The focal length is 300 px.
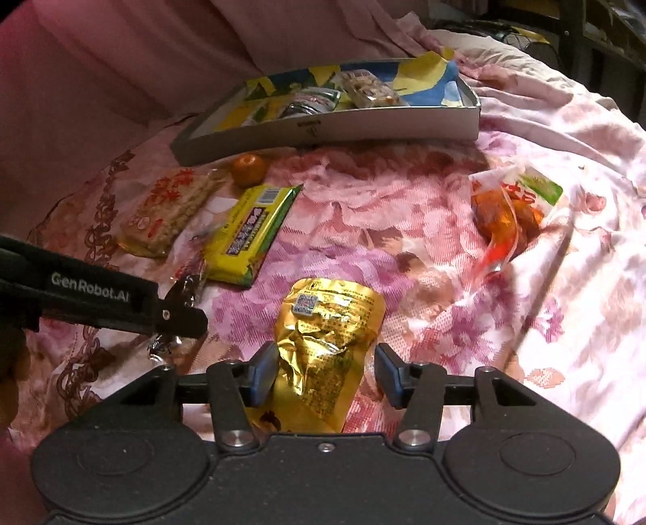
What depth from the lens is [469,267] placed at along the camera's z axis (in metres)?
0.192

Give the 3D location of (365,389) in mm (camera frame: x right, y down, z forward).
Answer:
(19, 52, 137)

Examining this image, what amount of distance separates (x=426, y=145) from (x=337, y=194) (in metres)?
0.108

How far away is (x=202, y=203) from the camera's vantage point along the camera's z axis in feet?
0.884

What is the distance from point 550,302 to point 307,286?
0.534 ft

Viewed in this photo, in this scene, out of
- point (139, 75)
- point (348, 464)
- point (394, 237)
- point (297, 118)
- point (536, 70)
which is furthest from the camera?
point (139, 75)

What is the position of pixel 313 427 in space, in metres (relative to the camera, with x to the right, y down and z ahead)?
(-0.005, 0.063, 0.117)

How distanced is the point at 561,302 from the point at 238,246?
0.238 m

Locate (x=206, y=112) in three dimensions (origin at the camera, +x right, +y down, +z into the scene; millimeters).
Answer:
(-178, -249, 378)

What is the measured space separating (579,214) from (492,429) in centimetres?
25.6

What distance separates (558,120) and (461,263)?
30.9 cm

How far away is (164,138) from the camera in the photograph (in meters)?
0.406

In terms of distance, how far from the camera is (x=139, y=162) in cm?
36.7

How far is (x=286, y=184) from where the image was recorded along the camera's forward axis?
27.0cm

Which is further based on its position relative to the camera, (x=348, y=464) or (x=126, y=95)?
(x=126, y=95)

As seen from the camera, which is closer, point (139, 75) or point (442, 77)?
point (442, 77)

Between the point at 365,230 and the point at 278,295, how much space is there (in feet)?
0.264

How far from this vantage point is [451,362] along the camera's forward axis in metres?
0.149

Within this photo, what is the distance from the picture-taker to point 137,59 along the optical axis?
0.363 metres

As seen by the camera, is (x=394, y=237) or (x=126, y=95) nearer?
(x=394, y=237)

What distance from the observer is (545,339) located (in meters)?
0.151

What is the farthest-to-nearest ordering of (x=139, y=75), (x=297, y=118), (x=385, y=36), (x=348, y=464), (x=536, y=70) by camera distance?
1. (x=385, y=36)
2. (x=139, y=75)
3. (x=536, y=70)
4. (x=297, y=118)
5. (x=348, y=464)

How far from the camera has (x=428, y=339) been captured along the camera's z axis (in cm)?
15.5
